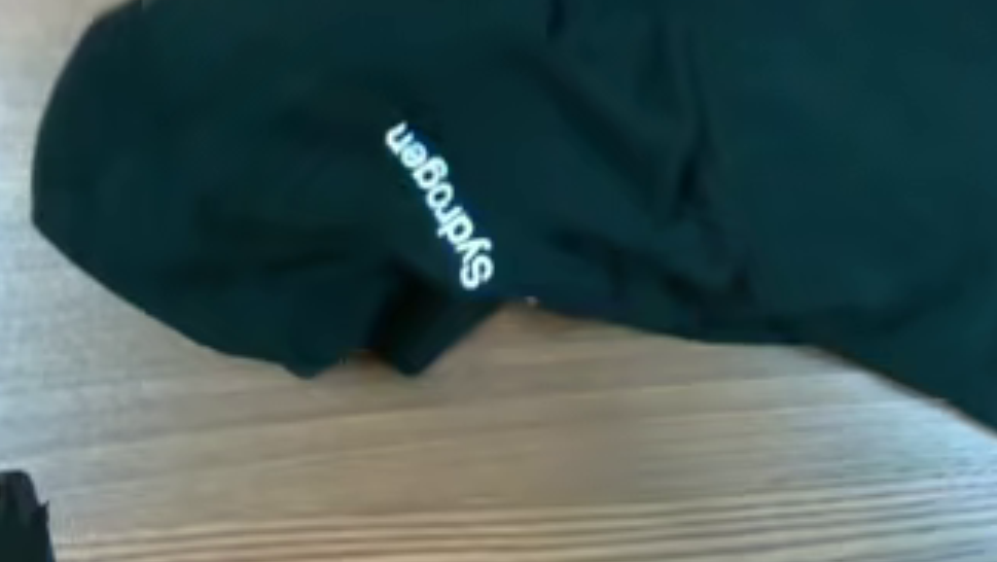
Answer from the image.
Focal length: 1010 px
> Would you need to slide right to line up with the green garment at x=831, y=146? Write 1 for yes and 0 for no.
1
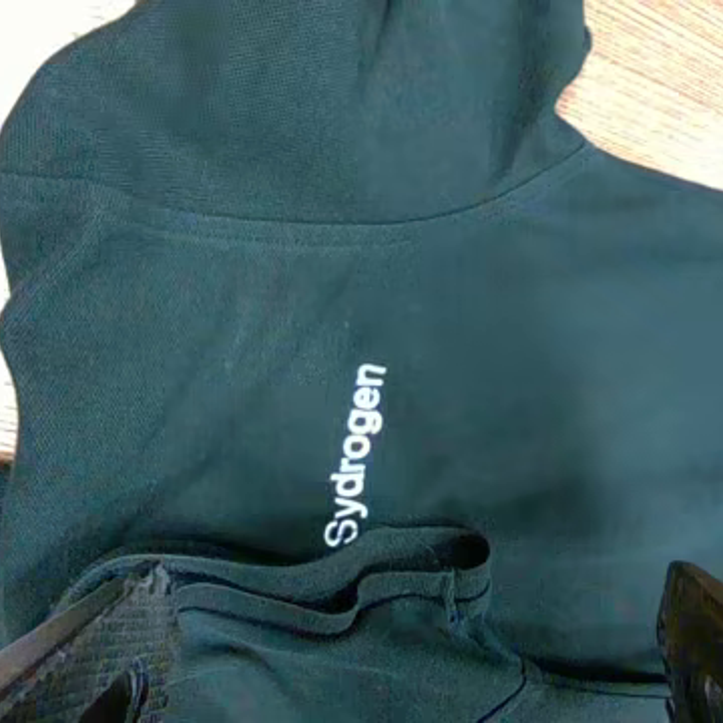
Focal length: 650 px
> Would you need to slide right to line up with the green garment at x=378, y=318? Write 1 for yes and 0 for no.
0
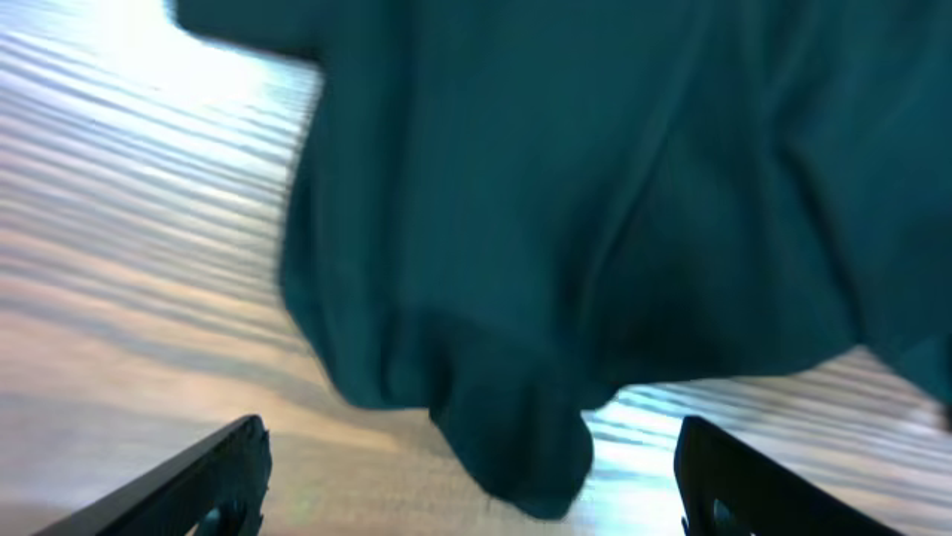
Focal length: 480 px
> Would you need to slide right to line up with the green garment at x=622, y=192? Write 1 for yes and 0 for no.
1
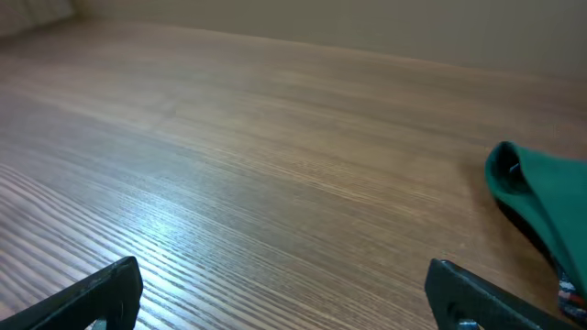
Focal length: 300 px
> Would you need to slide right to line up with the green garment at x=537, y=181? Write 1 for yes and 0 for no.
1
